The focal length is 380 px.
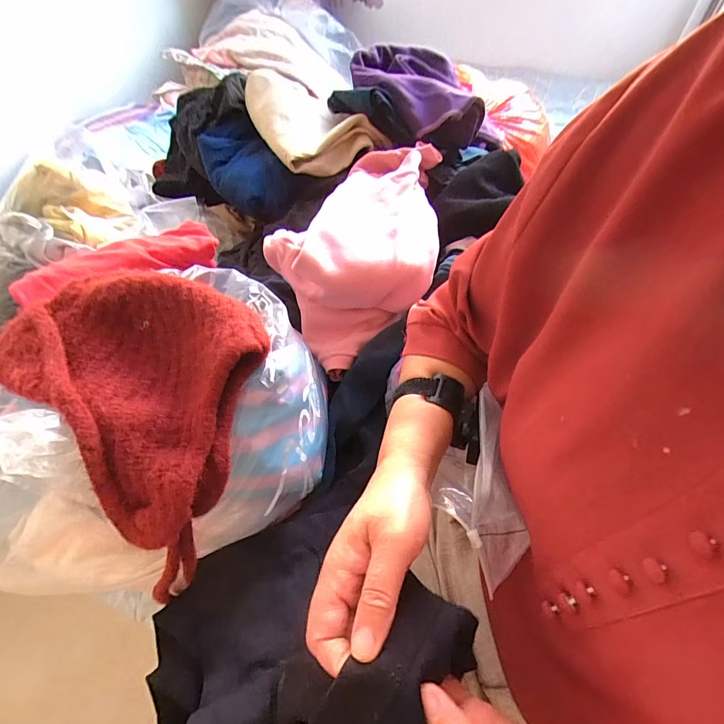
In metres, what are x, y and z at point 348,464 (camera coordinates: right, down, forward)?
(-0.018, 0.142, 0.521)

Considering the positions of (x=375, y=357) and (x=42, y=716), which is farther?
(x=42, y=716)

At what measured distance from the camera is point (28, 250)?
0.536 metres

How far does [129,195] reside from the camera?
0.658 m

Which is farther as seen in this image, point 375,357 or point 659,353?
point 375,357

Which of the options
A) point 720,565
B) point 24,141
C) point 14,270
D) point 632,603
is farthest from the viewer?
point 24,141

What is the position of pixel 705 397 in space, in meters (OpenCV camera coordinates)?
(0.161, 0.017, 0.176)

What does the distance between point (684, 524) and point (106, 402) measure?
434 millimetres

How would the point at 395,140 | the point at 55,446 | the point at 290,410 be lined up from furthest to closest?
the point at 395,140 > the point at 290,410 > the point at 55,446

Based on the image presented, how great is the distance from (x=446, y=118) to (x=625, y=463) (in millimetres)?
617

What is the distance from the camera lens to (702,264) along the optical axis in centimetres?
17.0

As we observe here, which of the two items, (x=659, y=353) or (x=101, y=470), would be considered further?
(x=101, y=470)

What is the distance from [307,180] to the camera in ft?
2.115

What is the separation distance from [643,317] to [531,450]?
0.350 feet

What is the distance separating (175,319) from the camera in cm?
39.2

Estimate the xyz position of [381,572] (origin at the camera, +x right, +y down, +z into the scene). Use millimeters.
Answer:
(11, 121, 217)

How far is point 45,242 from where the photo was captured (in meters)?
0.539

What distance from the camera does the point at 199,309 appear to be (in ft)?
1.255

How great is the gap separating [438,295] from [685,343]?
0.245 m

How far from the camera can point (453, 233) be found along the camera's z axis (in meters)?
0.587

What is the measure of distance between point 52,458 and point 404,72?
67.8 centimetres

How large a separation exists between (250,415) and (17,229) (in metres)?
0.468

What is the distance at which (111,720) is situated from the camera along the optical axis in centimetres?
82.5
